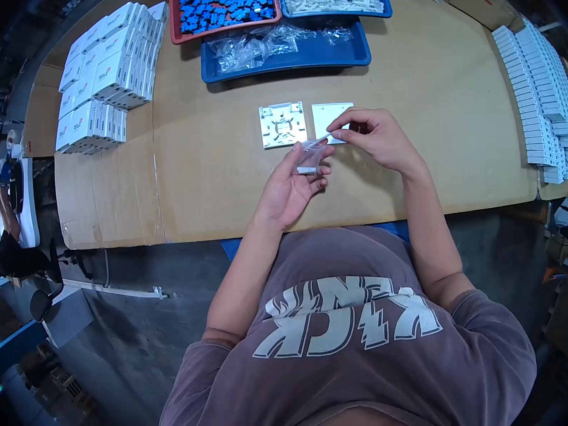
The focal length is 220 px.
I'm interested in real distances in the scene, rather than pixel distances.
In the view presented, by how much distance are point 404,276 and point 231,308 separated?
1.018 ft

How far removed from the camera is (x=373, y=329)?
220mm

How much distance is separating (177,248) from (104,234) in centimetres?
81.9

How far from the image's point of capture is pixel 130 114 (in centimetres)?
43.3

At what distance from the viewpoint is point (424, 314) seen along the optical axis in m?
0.210

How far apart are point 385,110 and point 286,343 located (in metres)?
0.340

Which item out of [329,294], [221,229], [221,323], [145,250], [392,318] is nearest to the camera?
[392,318]

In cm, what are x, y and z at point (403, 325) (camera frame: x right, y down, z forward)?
(14.2, 13.3, 20.6)

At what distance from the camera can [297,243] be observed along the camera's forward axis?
0.398 metres

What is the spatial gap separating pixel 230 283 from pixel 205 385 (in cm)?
19.6

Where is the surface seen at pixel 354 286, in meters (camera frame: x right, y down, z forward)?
(0.100, 0.104, 0.288)

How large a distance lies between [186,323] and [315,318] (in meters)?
1.501

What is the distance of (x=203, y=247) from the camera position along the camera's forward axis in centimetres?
126.4

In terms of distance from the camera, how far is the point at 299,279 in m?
0.328

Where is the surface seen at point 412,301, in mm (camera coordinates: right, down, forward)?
(170, 116, 238)

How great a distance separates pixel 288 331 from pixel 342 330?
0.068 metres

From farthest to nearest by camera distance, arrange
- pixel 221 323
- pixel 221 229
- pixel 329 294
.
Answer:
pixel 221 229, pixel 221 323, pixel 329 294

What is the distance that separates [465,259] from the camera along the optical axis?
106.7cm

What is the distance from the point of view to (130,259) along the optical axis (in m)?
1.318

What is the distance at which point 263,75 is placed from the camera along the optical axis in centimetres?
40.4

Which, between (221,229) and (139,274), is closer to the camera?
(221,229)

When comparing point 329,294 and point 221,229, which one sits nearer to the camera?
point 329,294

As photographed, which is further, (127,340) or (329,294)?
(127,340)
